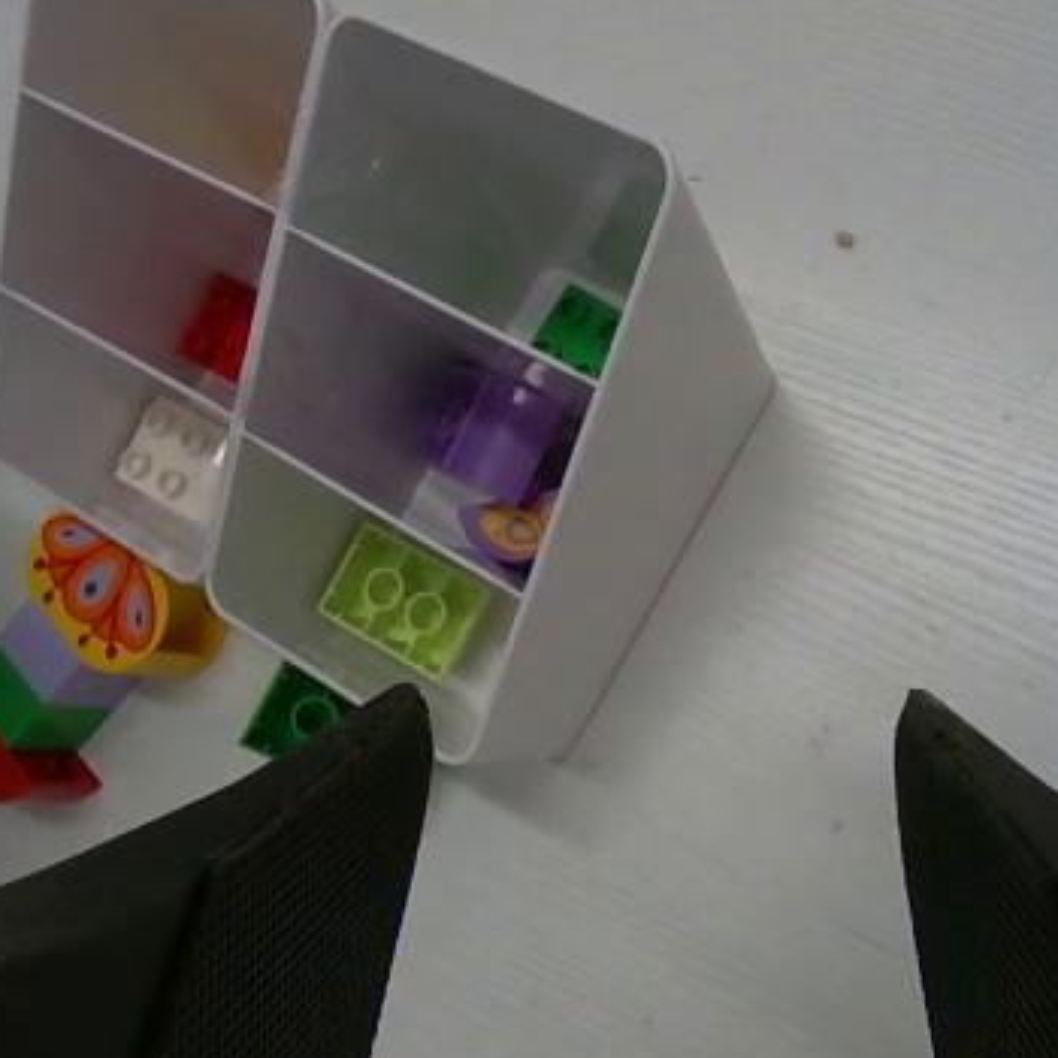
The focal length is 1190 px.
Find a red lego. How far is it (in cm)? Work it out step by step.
Position in the image: (213, 331)
Endpoints: (204, 371), (234, 279)
Size in pixels = √((234 - 204)² + (371 - 279)²) = 97 px
True size ≈ 3.3 cm
Depth = focal length · true size / size in pixels = 1190 · 3.3 / 97 = 40.5 cm
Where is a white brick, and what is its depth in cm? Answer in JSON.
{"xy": [164, 457], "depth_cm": 39.2}
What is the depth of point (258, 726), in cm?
34.3
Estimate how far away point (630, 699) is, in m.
0.367
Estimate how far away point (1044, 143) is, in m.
0.363
